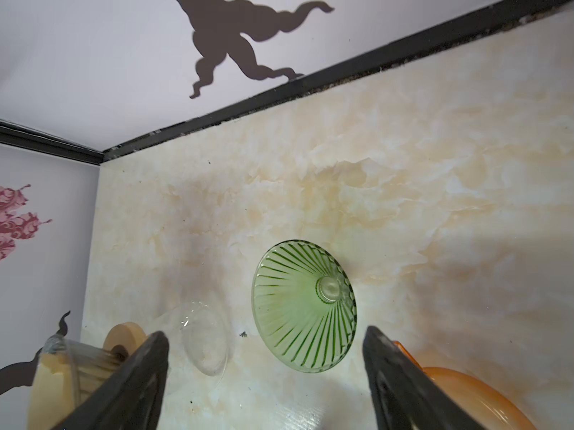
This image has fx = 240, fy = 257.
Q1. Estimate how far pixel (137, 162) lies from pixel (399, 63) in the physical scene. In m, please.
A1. The distance is about 0.518 meters.

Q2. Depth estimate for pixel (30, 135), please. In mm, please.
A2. It's about 513 millimeters away.

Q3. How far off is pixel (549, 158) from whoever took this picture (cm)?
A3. Somewhere near 19.9 centimeters.

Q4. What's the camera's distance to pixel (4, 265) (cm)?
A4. Close to 50.0 centimeters.

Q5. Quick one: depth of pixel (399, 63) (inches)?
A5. The depth is 10.3 inches.

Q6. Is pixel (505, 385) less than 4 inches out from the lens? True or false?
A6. False.

